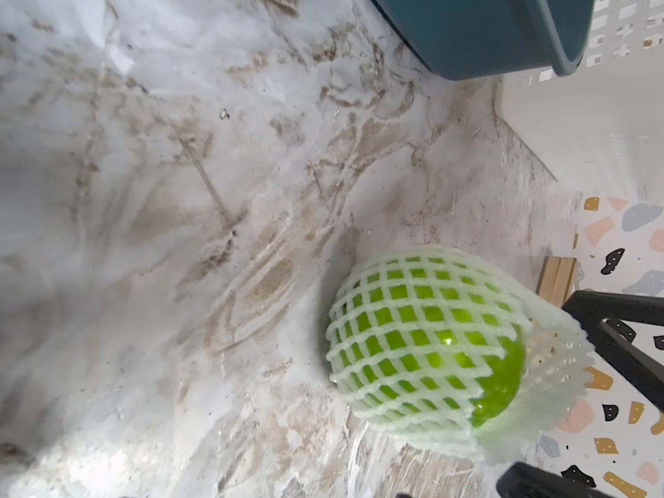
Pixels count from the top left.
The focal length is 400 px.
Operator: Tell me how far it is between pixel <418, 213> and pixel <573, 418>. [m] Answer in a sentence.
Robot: Taking depth into account, pixel <418, 213> and pixel <573, 418> are 0.61 meters apart.
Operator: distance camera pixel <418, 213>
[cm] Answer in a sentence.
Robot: From the lens, pixel <418, 213> is about 26 centimeters away.
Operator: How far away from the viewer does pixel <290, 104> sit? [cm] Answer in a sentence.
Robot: From the lens, pixel <290, 104> is about 16 centimeters away.
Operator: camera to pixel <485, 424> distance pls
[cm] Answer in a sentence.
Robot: In this image, the depth of pixel <485, 424> is roughly 16 centimeters.
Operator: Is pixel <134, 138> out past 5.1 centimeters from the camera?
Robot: Yes
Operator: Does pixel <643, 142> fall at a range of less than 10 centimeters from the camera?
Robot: No
